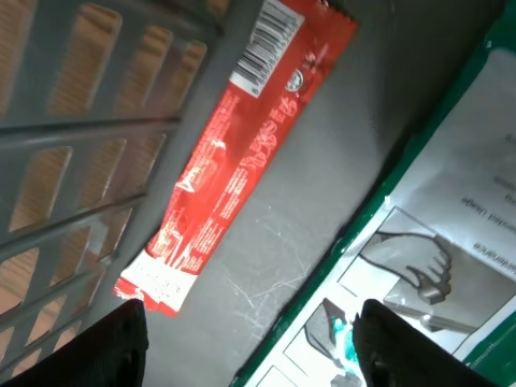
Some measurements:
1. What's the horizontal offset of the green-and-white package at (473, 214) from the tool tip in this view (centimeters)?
Approximately 7.9 centimeters to the right.
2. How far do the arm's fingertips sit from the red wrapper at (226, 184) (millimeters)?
roughly 61 millimeters
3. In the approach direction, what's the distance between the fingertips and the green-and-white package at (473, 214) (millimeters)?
35 millimeters in the pointing direction.
